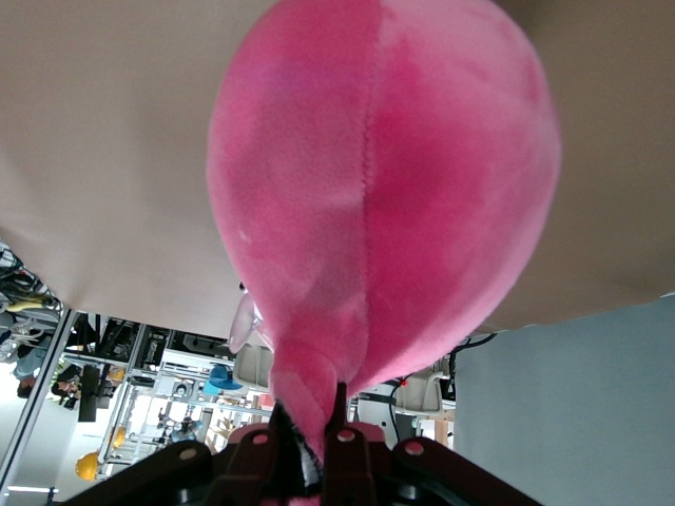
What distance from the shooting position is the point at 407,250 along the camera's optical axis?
0.142m

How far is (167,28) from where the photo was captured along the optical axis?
1.133 ft

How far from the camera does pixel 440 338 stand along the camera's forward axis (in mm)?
157

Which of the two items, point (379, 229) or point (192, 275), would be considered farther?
point (192, 275)

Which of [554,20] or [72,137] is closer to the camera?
[554,20]

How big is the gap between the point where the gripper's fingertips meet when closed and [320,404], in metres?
0.042

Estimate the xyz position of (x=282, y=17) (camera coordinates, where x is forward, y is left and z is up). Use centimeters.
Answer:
(15.1, 2.2, 8.9)

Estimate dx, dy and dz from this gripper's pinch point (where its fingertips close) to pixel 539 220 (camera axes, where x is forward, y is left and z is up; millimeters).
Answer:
(8, -95, 74)

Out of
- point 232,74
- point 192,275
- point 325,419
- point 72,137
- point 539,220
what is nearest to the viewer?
point 325,419

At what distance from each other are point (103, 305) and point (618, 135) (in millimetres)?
1613

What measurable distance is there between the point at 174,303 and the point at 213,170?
1254 mm

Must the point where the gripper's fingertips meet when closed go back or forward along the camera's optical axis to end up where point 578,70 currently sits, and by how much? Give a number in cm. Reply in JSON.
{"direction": "forward", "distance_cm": 16.8}

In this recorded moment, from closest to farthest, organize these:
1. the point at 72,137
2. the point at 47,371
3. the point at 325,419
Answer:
1. the point at 325,419
2. the point at 72,137
3. the point at 47,371

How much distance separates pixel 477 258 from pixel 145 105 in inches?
16.71

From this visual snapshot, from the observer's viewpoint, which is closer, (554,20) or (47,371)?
(554,20)

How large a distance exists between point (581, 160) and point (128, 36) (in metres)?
0.461

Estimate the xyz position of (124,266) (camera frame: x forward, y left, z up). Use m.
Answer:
(1.000, 0.530, -0.029)

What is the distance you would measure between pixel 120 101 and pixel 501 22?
39.6 cm

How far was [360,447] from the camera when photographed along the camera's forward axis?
0.366 ft

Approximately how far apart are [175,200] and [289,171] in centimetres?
56.0

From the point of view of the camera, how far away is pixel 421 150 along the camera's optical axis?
143 millimetres

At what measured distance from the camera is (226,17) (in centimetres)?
32.8

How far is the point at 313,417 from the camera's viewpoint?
0.122m

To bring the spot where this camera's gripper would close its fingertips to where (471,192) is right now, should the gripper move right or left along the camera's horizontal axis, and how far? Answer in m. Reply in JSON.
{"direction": "right", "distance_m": 0.058}

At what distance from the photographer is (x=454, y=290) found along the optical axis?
15.0 centimetres

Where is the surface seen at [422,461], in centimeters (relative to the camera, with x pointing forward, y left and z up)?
(10.5, -2.1, -5.3)

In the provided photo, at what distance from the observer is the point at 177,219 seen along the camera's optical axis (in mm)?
705
